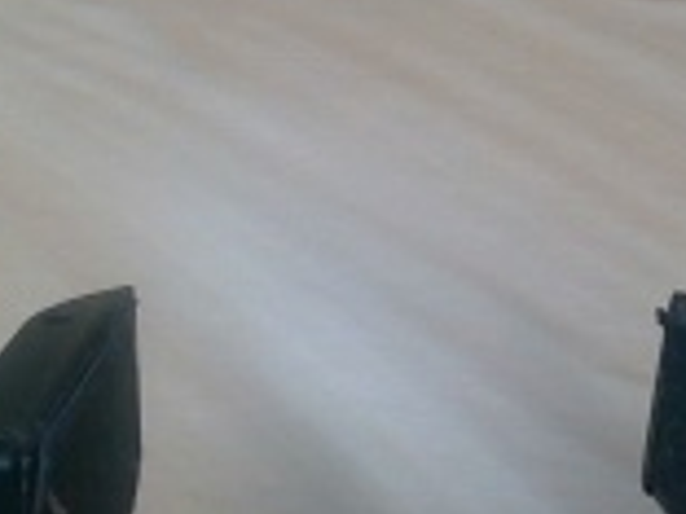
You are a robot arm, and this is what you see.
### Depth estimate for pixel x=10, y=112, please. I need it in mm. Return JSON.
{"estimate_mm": 215}

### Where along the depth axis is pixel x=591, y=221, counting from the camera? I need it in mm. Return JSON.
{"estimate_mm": 191}

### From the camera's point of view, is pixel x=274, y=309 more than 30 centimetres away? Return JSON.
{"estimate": false}

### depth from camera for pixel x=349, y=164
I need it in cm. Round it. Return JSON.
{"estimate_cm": 20}

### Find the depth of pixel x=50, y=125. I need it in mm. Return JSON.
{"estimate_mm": 212}

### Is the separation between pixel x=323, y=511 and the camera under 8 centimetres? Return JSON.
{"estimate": false}

